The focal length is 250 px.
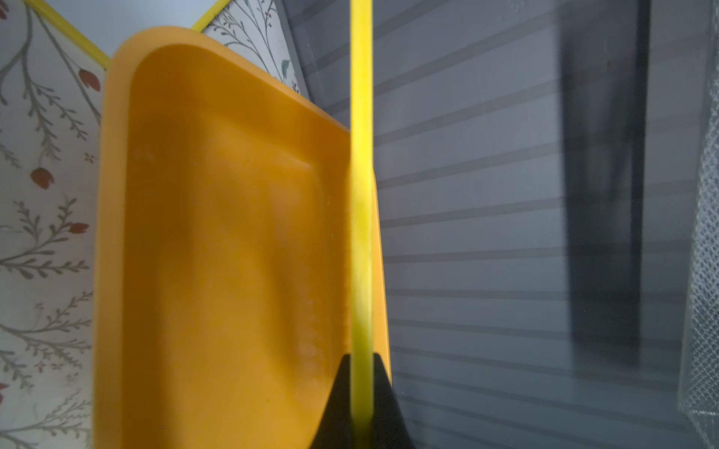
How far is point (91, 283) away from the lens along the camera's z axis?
143 millimetres

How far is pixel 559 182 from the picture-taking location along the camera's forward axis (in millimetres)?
275

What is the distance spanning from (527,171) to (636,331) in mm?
214

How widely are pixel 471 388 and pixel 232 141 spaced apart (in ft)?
1.558

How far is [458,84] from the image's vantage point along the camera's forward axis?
11.27 inches

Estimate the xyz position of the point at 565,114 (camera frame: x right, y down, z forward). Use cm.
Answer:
(20.9, -10.4, 25.5)

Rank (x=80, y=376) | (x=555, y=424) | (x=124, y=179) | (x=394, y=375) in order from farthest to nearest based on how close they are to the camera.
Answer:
(x=394, y=375)
(x=555, y=424)
(x=80, y=376)
(x=124, y=179)

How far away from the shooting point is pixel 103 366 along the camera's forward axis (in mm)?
94

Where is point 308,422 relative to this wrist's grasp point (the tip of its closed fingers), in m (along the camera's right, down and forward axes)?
(-0.047, 0.123, 0.140)

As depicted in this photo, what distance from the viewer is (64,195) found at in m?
0.137

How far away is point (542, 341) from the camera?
1.108 feet

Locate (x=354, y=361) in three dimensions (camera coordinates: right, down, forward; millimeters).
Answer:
(-1, 33, 64)

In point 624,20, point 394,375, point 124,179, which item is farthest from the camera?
point 394,375

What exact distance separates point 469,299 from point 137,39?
15.88 inches

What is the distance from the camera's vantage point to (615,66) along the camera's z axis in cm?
22.9

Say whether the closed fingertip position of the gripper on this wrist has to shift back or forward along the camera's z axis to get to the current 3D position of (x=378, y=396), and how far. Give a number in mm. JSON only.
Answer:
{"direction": "back", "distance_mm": 23}

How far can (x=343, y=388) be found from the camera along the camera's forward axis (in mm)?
76

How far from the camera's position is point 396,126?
33.2cm

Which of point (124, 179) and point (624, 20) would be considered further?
point (624, 20)

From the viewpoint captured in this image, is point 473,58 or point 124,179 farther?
point 473,58

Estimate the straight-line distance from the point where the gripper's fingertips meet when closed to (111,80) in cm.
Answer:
14.8

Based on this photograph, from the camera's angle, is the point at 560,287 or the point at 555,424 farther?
the point at 555,424

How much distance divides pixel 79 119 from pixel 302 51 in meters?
0.279

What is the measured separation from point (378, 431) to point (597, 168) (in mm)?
325

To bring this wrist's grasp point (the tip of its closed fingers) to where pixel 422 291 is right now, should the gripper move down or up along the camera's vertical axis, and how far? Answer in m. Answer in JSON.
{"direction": "down", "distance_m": 0.048}

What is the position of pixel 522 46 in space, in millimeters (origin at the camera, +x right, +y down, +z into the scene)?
(164, -167, 252)

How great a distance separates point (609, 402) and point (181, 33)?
1.815 ft
